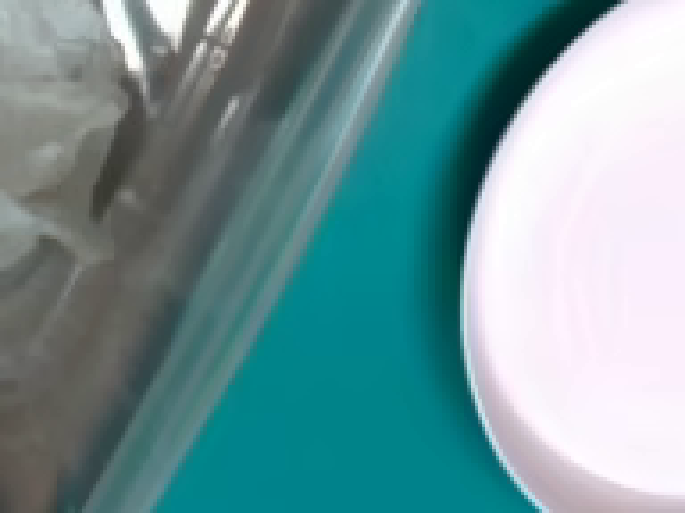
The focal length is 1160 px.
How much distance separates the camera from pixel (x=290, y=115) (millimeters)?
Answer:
223
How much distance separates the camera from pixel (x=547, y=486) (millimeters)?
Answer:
339
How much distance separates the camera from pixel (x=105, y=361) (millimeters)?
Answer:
308
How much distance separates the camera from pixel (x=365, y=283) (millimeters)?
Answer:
329
